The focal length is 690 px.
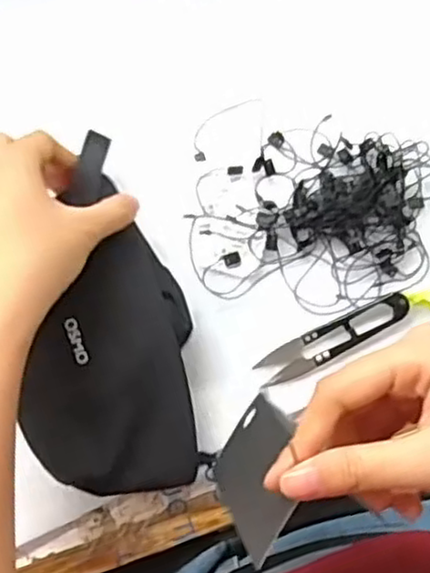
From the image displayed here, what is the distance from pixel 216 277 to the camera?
17.40 inches

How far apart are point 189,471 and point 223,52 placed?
10.85 inches

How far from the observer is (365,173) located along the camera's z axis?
17.67 inches

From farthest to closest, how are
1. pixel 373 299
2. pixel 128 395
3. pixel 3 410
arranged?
pixel 373 299 > pixel 128 395 > pixel 3 410

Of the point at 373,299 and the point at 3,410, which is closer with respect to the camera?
the point at 3,410

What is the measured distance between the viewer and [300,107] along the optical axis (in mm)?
470

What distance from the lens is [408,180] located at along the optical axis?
1.445 ft

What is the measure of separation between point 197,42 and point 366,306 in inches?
8.27

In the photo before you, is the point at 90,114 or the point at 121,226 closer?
the point at 121,226

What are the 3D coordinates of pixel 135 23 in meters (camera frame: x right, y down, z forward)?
(-0.052, -0.173, 0.490)

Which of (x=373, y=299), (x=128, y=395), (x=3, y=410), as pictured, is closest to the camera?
(x=3, y=410)

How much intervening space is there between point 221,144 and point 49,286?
171mm

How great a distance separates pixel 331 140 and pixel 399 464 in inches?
10.48

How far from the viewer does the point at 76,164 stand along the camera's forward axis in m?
0.427

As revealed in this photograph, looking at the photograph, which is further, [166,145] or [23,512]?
[166,145]

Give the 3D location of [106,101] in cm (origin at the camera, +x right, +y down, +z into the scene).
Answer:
(-7.0, -11.9, 47.7)

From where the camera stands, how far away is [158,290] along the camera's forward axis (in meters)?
0.403

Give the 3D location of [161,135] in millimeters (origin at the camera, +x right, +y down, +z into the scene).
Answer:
(-34, -96, 469)

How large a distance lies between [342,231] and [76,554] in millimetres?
259

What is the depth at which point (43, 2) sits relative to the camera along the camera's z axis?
1.648 feet

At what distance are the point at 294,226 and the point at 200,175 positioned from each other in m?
0.071

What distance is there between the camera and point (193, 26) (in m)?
0.487

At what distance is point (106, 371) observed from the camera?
393 millimetres
